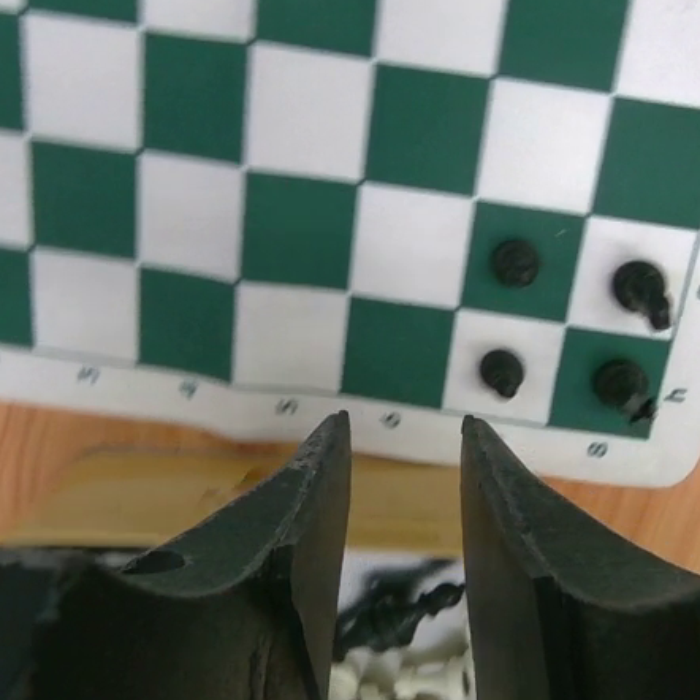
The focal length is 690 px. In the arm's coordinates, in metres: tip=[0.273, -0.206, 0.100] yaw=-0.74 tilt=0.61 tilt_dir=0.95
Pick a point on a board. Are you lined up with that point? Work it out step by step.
Board: pixel (154, 184)
Spot straight below the gripper: (427, 328)
Error right in the picture ≈ -0.090 m
Error up in the picture ≈ 0.047 m
Picture right, in the arm's axes = (cos(yaw), sin(yaw)) = (cos(-0.74), sin(-0.74)) = (0.738, -0.674)
Picture up, in the arm's axes = (-sin(yaw), cos(yaw)) = (0.674, 0.738)
Move = error right × picture right + error up × picture up = -0.090 × (0.738, -0.674) + 0.047 × (0.674, 0.738) = (-0.035, 0.095) m
Goal = tip + move = (0.273, -0.206) + (-0.035, 0.095) = (0.238, -0.111) m
Length of the move = √((-0.035)² + 0.095²) = 0.101 m
Lined up (within 0.02 m)? 0.101 ≥ 0.02, so no
